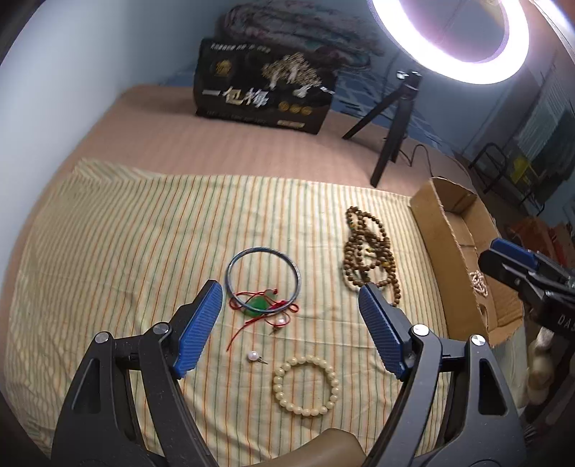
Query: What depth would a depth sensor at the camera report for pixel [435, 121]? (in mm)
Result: 1420 mm
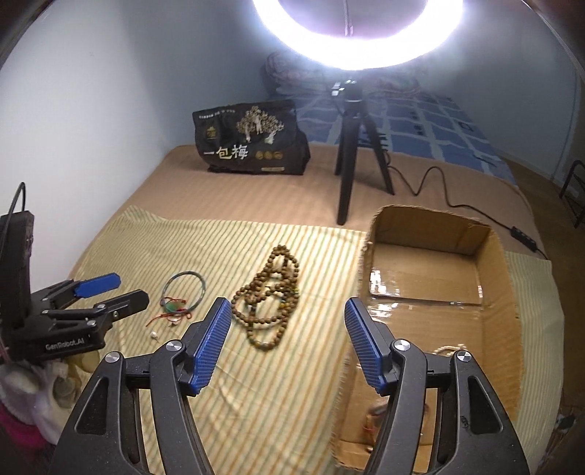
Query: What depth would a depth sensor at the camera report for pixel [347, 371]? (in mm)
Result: 140 mm
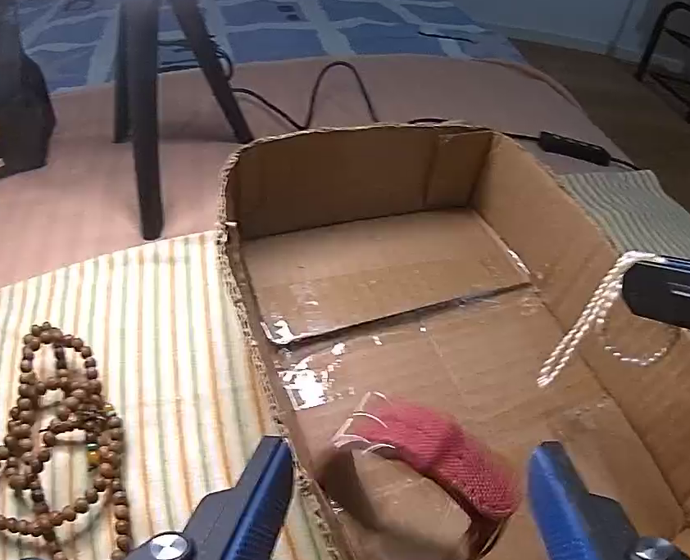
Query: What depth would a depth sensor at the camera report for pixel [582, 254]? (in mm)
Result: 243 mm
